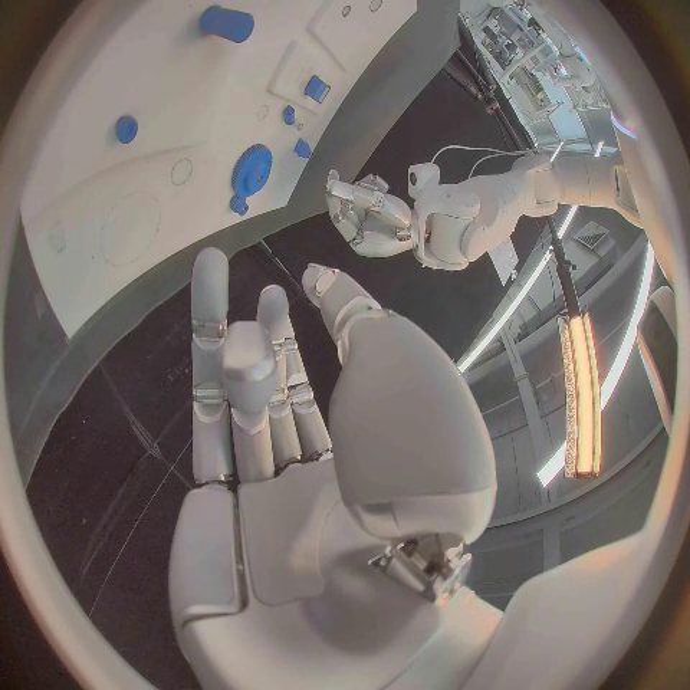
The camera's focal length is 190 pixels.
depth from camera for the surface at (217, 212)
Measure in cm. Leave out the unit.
20.2

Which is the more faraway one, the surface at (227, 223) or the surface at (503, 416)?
surface at (503, 416)

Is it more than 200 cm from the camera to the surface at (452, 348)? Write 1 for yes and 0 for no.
0

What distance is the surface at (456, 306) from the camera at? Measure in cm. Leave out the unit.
99.7

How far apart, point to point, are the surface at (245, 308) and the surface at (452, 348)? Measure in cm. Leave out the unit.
114.5

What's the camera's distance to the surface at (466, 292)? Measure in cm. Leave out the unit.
97.0

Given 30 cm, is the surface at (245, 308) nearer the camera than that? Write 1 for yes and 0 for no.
0

